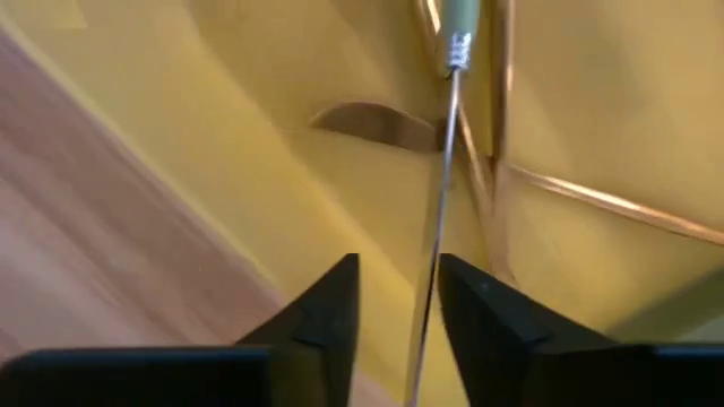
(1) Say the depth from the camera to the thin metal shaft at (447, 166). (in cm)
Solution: It's roughly 15 cm from the lens.
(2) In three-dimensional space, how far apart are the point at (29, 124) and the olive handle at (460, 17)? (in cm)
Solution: 17 cm or so.
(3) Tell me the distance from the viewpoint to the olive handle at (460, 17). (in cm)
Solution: Maybe 13 cm.
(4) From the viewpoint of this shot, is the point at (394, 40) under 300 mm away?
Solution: yep
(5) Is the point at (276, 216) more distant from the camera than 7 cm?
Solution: yep
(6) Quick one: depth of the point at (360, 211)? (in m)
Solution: About 0.16 m.
